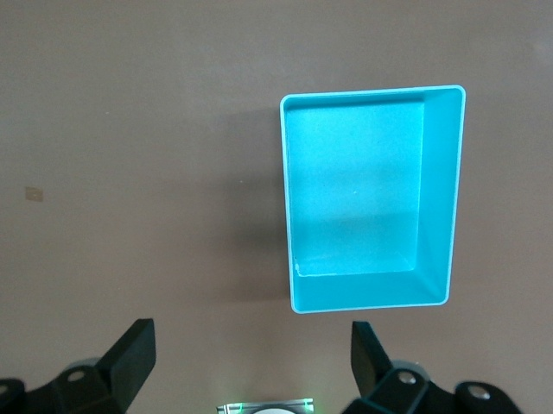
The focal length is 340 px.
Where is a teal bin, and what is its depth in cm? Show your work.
Position in the image: (371, 155)
Opposite edges: (286, 204), (456, 195)
Size in the image = √((456 - 286)² + (204 - 195)²) = 170 px
Actual size ≈ 25.7 cm
Distance = focal length · actual size / size in the image = 340 · 25.7 / 170 = 51.4 cm
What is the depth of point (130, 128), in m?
0.53
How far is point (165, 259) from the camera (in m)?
0.59
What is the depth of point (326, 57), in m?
0.51
